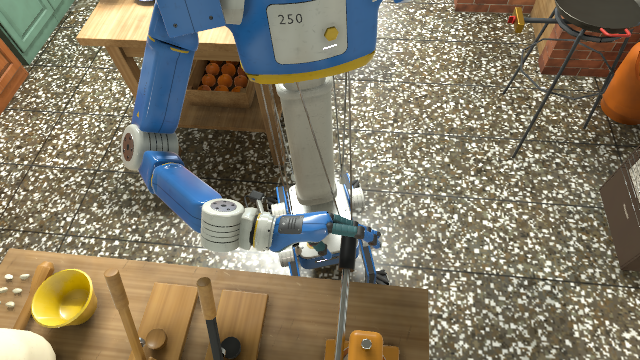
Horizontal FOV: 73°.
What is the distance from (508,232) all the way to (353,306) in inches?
51.18

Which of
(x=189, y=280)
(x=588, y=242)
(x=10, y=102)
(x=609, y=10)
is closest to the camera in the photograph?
(x=189, y=280)

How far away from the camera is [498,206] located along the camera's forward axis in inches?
84.66

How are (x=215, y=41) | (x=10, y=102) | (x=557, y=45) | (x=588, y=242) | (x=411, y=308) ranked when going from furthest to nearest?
(x=10, y=102) > (x=557, y=45) > (x=588, y=242) > (x=215, y=41) > (x=411, y=308)

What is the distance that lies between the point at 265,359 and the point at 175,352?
0.211 m

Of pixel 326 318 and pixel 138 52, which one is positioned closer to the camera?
pixel 326 318

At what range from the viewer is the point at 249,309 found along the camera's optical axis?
3.465 ft

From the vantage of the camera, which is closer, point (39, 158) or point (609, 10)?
point (609, 10)

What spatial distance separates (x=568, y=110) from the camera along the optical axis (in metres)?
2.464

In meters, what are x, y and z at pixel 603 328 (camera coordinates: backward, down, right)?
(-1.810, 0.622, 1.188)

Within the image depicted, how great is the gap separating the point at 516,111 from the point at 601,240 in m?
0.838

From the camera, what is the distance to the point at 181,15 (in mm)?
752

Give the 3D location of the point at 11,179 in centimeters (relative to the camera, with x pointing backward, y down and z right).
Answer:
(-240.2, -0.3, -171.6)

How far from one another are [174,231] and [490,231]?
5.098ft

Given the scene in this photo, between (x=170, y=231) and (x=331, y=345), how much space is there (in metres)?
1.409

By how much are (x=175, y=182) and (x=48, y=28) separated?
3.032m

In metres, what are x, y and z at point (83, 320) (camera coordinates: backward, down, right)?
(-1.064, 0.346, -0.583)

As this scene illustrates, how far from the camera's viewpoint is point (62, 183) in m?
2.369

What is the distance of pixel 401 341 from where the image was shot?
1.014 metres

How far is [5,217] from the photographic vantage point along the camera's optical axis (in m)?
2.267

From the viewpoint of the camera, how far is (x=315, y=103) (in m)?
1.326

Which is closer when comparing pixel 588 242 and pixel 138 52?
pixel 138 52

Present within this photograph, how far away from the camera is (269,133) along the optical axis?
83.82 inches
